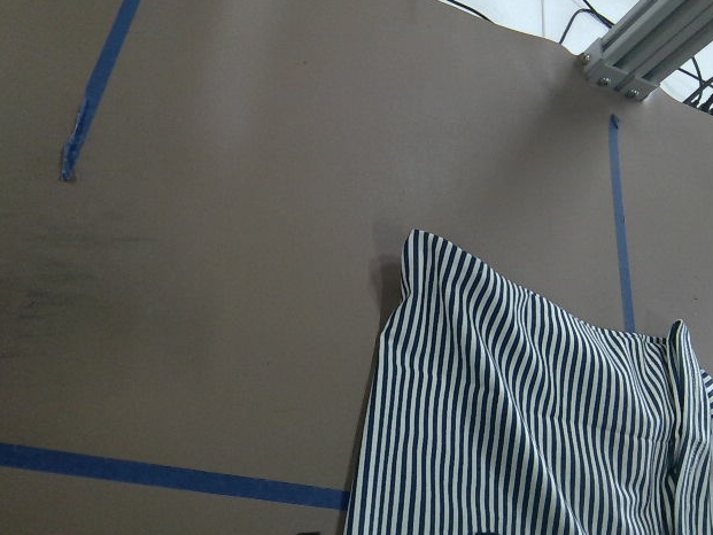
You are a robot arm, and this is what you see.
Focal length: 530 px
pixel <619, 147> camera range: 47.0 centimeters.
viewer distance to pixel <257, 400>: 29.3 centimeters.
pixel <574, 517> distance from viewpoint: 31.9 centimeters.
